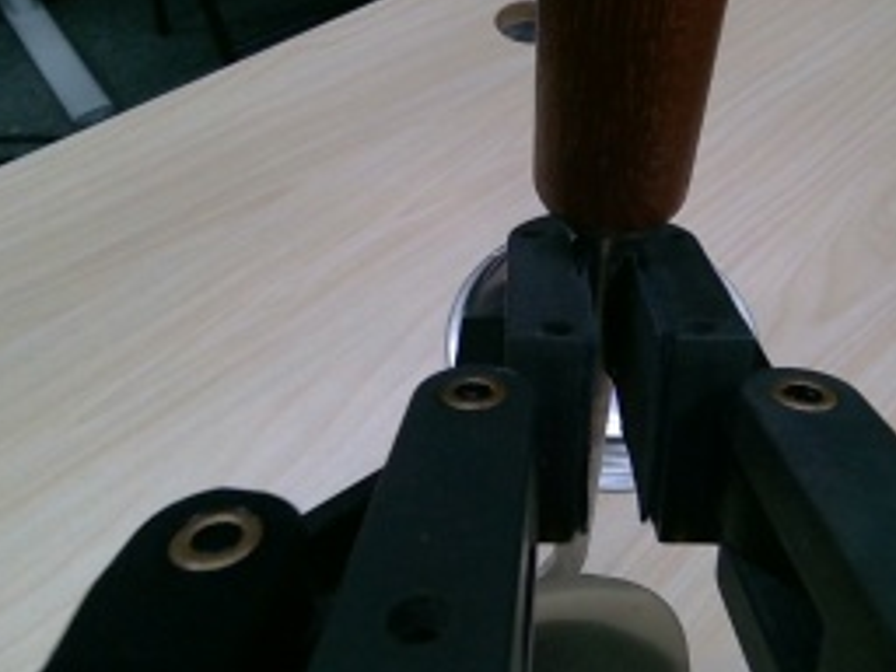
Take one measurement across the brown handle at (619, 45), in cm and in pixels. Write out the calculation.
Actual span ~ 1.9 cm
Opposite edges: (540, 43), (715, 48)
Span in the image = sqrt((715 - 540)**2 + (48 - 43)**2) = 175 px
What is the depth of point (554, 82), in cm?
8.7
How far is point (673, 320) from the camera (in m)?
0.085
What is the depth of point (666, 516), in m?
0.088
